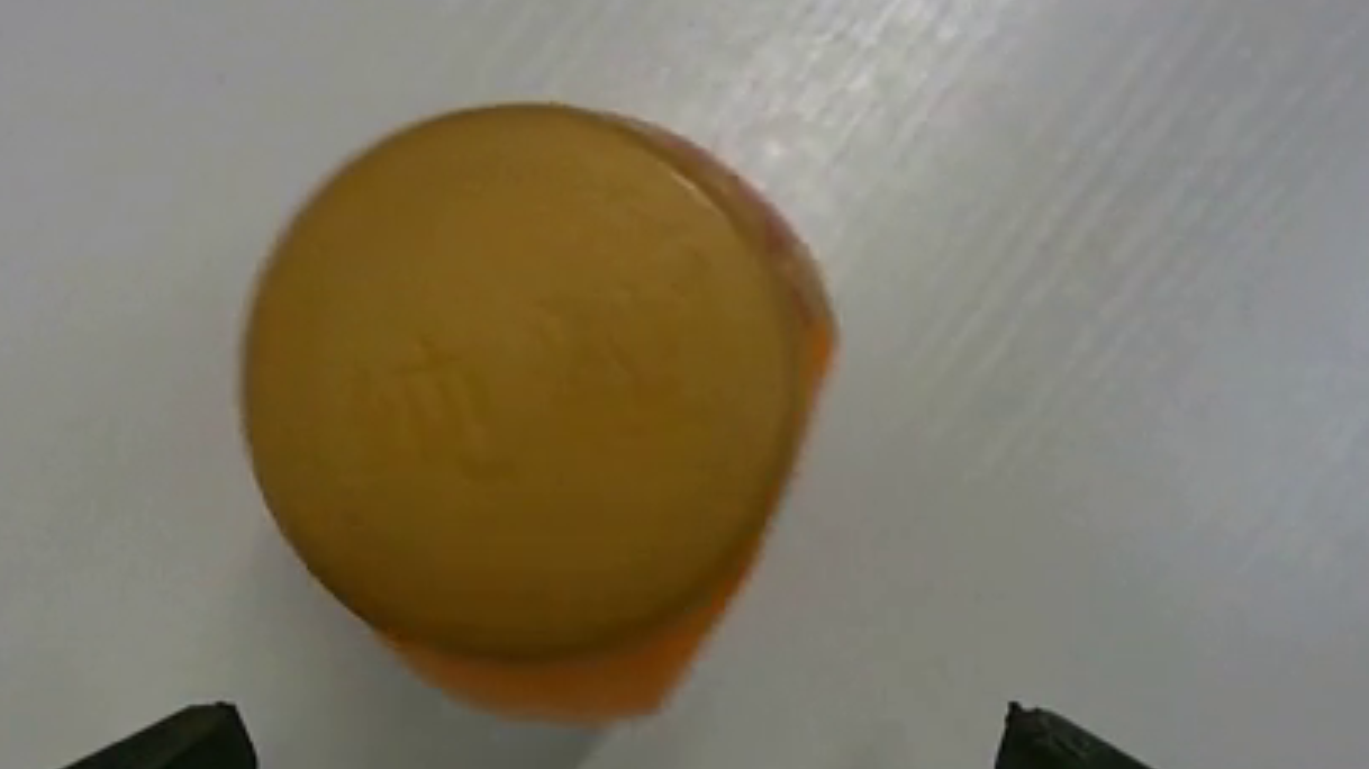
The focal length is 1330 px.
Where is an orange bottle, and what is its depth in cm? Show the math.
Pixel: (541, 342)
Edge pixels: (406, 658), (631, 123)
Size in the image = √((631 − 406)² + (658 − 123)²) = 580 px
Physical size ≈ 3.8 cm
Distance from the camera = focal length × physical size ÷ size in the image = 1330 × 3.8 ÷ 580 = 8.7 cm
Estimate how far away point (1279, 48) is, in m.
0.198
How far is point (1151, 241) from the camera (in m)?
0.200
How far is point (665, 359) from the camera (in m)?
0.084
